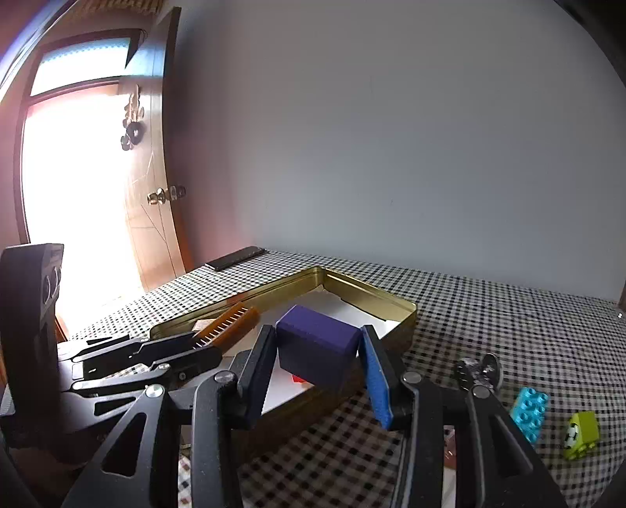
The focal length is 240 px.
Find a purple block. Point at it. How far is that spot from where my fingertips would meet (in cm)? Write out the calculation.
Where the fingertips would meet: at (317, 334), depth ≈ 12.9 cm
Purple block: at (318, 346), depth ≈ 10.4 cm
Forward = object depth - fingertip depth = 10.4 - 12.9 = -2.5 cm
Right of the fingertips ≈ 0.0 cm
Down from the fingertips ≈ -0.2 cm
Total distance = √(forward² + right² + down²) = √((-2.5)² + 0.0² + (-0.2)²) = 2.5 cm
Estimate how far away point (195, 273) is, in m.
0.544
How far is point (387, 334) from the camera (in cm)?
21.9
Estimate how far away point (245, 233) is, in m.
0.740
